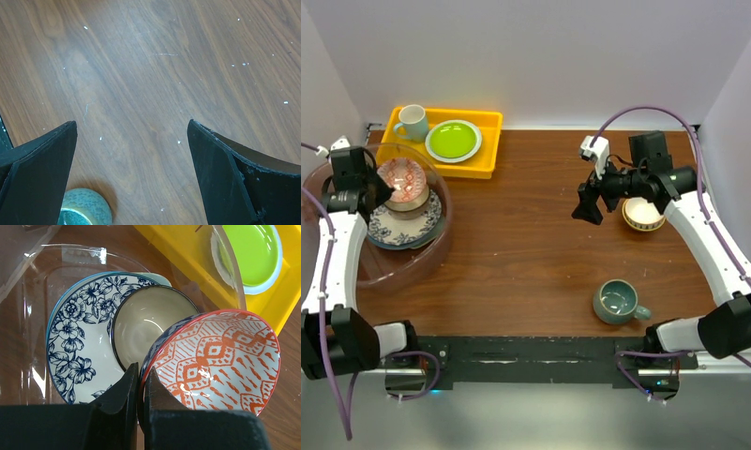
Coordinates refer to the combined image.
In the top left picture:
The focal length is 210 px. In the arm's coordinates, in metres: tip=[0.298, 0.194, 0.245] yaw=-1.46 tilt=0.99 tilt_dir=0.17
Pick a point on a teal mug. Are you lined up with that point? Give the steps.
Teal mug: pixel (83, 209)
Spot straight below the gripper: (144, 124)
Offset right in the picture: about -0.084 m
Offset up in the picture: about -0.122 m
Picture right, in the arm's axes = (cos(yaw), sin(yaw)) = (cos(-1.46), sin(-1.46)) = (0.111, -0.994)
Picture up, in the arm's axes = (-sin(yaw), cos(yaw)) = (0.994, 0.111)
Move = offset right * picture right + offset up * picture up = -0.084 * (0.111, -0.994) + (-0.122) * (0.994, 0.111) = (-0.131, 0.070) m
Goal = tip + move = (0.298, 0.194) + (-0.131, 0.070) = (0.167, 0.264) m
Length of the move = sqrt((-0.131)^2 + 0.070^2) = 0.149 m
Lined up (within 0.02 m)? 0.149 >= 0.02, so no
